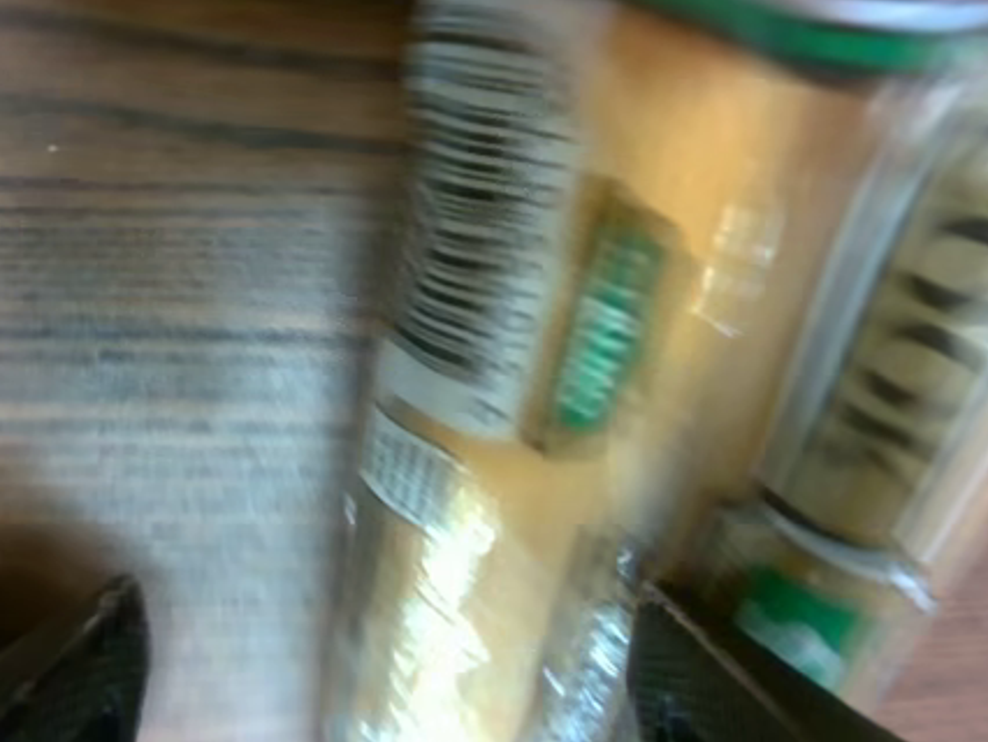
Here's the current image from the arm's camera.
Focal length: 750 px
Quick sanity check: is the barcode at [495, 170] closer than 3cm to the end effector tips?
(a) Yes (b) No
(b) No

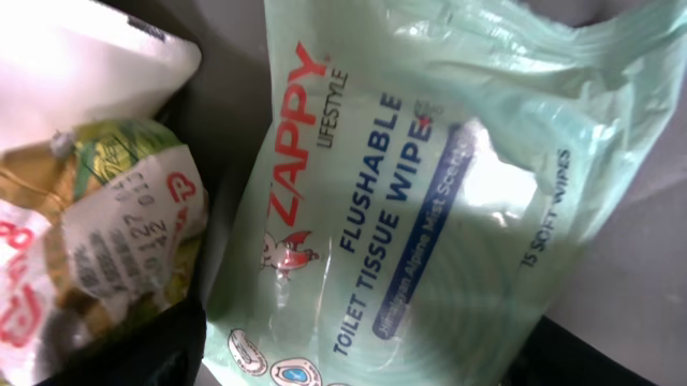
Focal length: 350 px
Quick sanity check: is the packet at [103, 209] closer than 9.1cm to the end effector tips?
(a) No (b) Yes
(b) Yes

